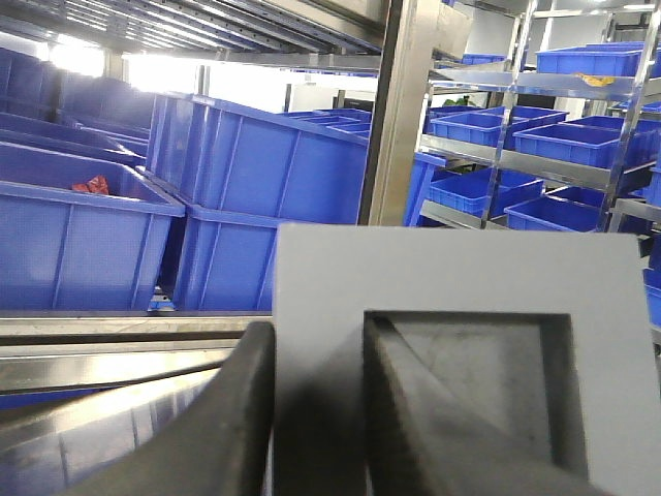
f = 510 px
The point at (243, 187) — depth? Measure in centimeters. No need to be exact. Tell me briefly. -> In this image, the depth of the point at (243, 187) is roughly 78 cm.
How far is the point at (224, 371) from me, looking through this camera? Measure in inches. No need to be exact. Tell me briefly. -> The range from the camera to the point at (224, 371) is 4 in.
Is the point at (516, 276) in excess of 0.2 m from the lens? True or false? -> false
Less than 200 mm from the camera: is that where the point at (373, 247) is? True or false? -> true
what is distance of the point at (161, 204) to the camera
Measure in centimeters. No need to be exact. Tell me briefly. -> The distance between the lens and the point at (161, 204) is 71 cm.
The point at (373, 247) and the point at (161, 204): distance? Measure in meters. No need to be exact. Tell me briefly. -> Straight-line distance, the point at (373, 247) to the point at (161, 204): 0.65 m.
